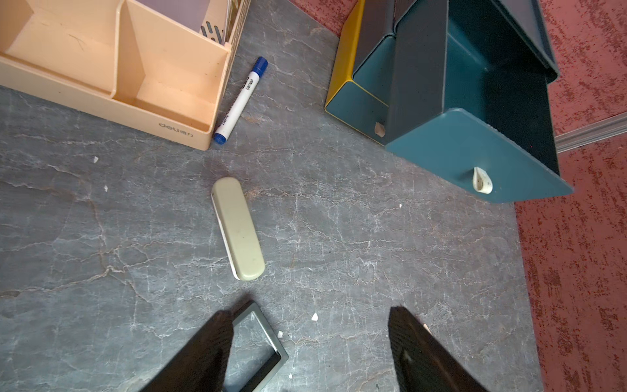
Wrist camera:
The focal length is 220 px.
What's the forward offset of the pale beige box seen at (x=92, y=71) from the fingertips along the tool axis? Roughly is fine.
7in
Project the fingertip-to-grey-green eraser-like block vector onto the approach axis: how long is it? Roughly is fine.
5in
How far do you have to raise or lower the gripper, in its own frame, to point straight at the pale beige box? Roughly is fine.
4in up
Where does the pale beige box sit laterally compared with the fingertips? Roughly is fine.
8in left
Hey, is the hand aimed at the grey-green eraser-like block to within about 1in? Return a boolean.
false
